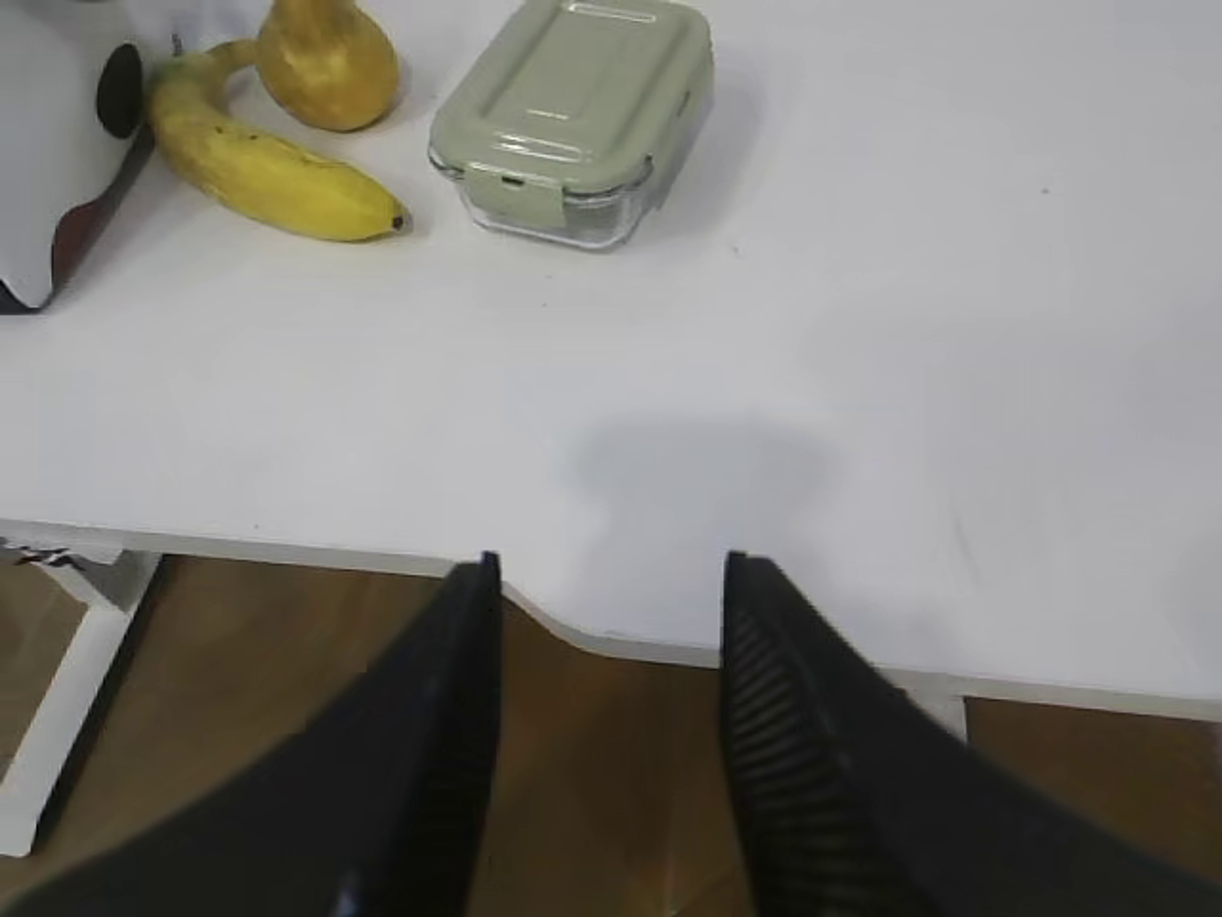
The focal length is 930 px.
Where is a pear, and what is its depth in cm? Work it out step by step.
Position in the image: (329, 58)
Opposite edges: (256, 66), (400, 66)
Apparent size = 400 - 256 = 144 px
Physical size ≈ 7.2 cm
Depth = focal length · physical size / apparent size = 930 · 7.2 / 144 = 46.5 cm
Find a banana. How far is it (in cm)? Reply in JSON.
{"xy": [260, 159], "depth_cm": 44.6}
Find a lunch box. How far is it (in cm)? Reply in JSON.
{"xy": [573, 115], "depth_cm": 41.5}
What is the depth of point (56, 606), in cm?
128.3
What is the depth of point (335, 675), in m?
1.22
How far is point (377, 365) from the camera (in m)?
0.42
